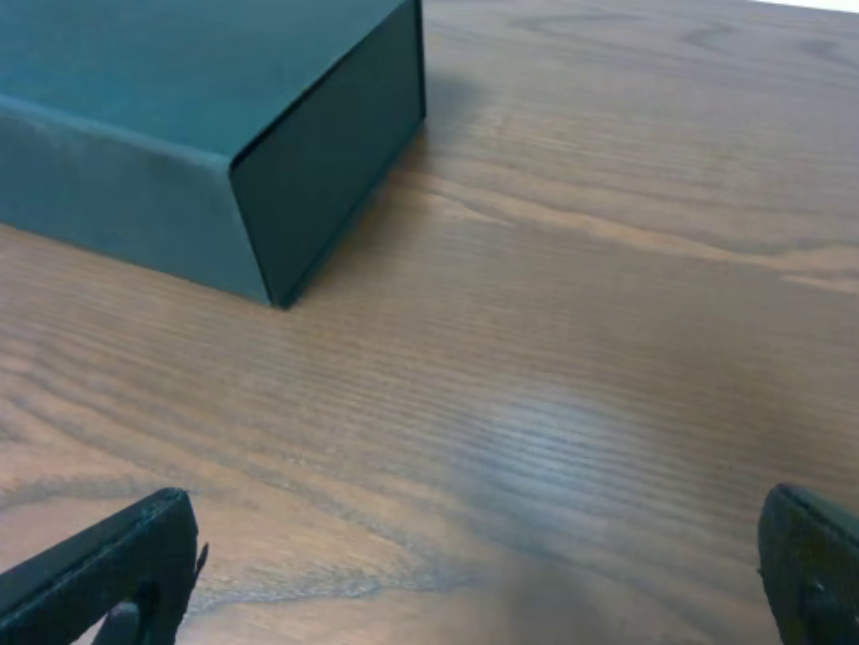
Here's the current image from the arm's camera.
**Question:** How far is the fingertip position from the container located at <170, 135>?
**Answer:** 196 millimetres.

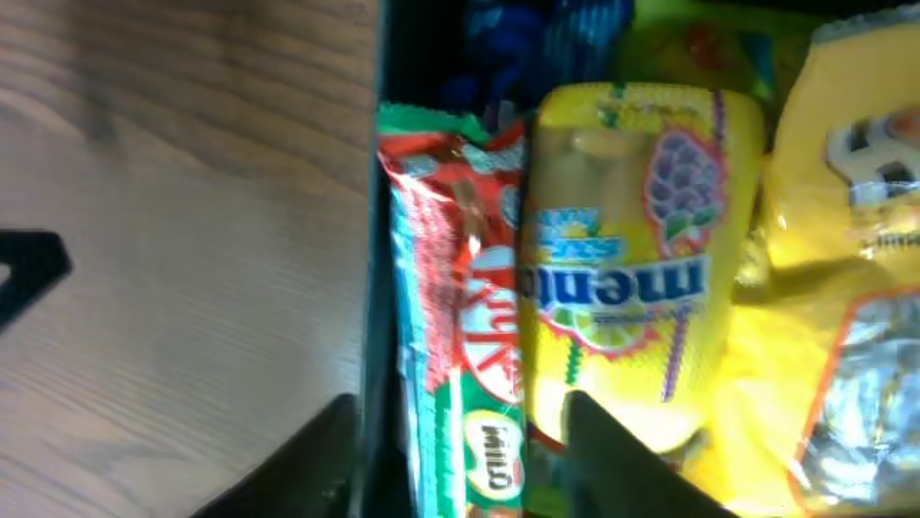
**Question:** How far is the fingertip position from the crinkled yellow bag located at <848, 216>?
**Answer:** 105 millimetres.

